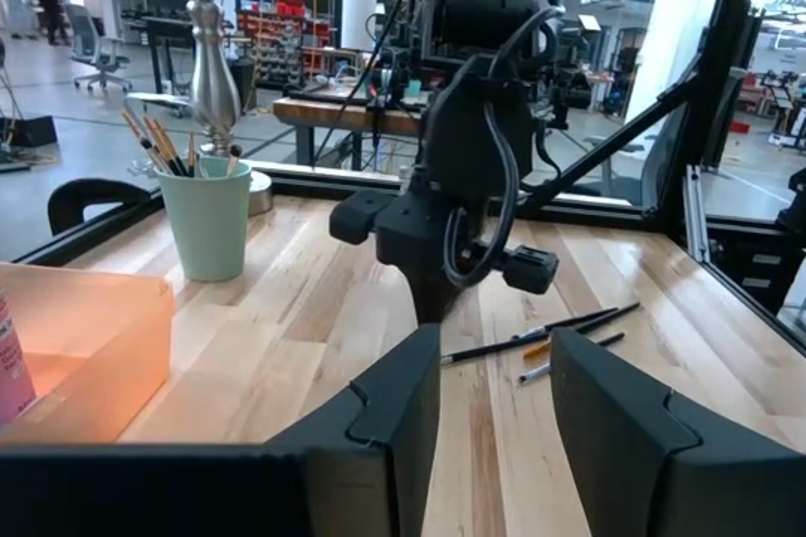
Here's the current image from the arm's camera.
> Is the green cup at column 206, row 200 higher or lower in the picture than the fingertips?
In the picture, the green cup at column 206, row 200 appears higher than the fingertips.
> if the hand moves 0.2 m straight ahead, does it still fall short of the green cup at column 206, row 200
yep
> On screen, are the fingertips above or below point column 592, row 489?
The fingertips appear above point column 592, row 489 in the picture.
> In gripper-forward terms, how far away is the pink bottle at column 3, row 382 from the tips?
About 5.0 in, forward only.
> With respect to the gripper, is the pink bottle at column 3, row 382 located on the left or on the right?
From what I can see, left.
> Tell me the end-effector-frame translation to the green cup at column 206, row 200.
The gripper should go 9.3 in left, 1.2 in down and 13.1 in forward.
